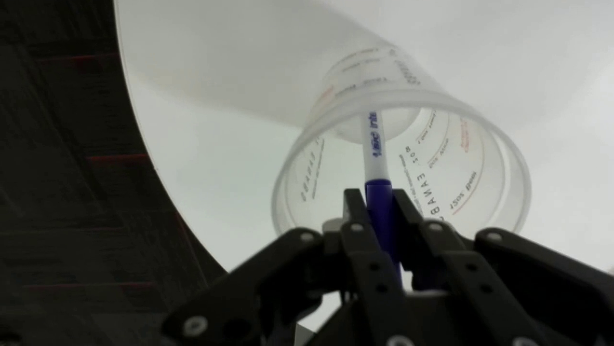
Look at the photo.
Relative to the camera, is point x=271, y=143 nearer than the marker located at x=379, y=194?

No.

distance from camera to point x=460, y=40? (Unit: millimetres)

200 mm.

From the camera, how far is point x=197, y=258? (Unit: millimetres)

1289 mm.

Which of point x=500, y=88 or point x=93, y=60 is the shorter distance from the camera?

Point x=500, y=88.

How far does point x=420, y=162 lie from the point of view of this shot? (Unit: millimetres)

229 mm.

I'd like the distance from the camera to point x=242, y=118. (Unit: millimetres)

221 mm.

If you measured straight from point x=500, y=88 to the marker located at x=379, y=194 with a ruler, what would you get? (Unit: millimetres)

122 mm.

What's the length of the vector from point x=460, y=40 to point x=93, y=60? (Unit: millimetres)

945 mm.

